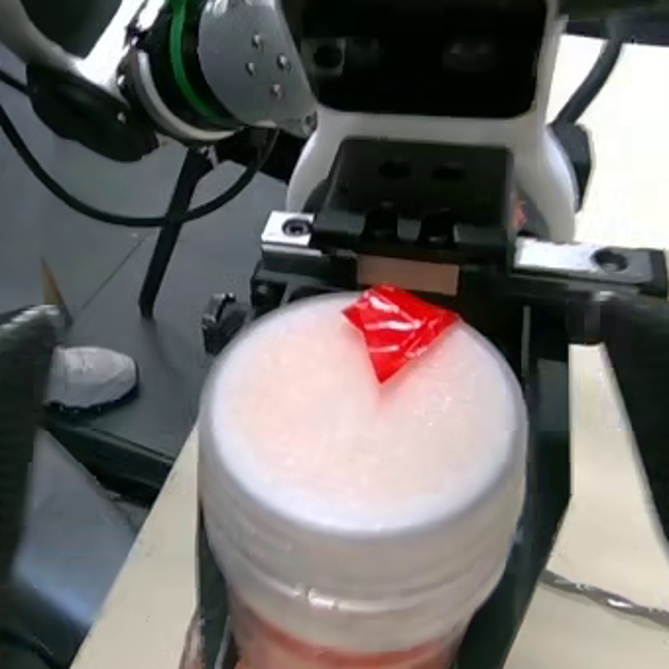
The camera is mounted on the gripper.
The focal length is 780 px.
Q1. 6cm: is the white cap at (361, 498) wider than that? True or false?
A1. False

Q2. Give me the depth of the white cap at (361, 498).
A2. Approximately 7.7cm.

